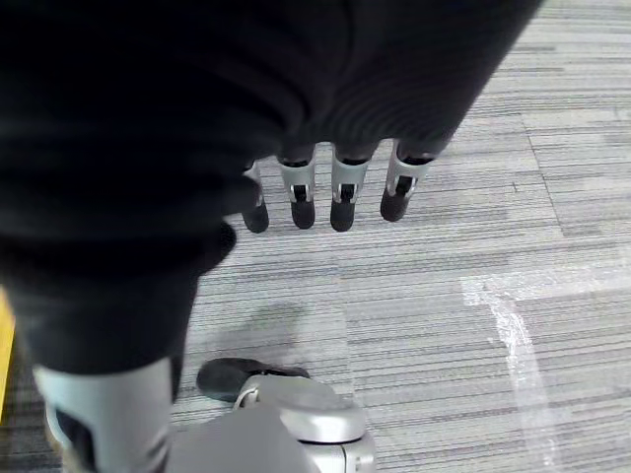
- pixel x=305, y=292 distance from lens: 55.8 cm
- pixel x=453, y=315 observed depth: 54.7 cm
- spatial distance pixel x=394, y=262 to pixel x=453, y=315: 13.3 cm
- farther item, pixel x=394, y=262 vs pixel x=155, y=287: pixel x=394, y=262
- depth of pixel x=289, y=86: 6.1 cm
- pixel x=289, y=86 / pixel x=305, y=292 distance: 50.9 cm
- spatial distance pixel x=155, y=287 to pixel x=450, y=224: 62.6 cm
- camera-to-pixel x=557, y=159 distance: 62.5 cm
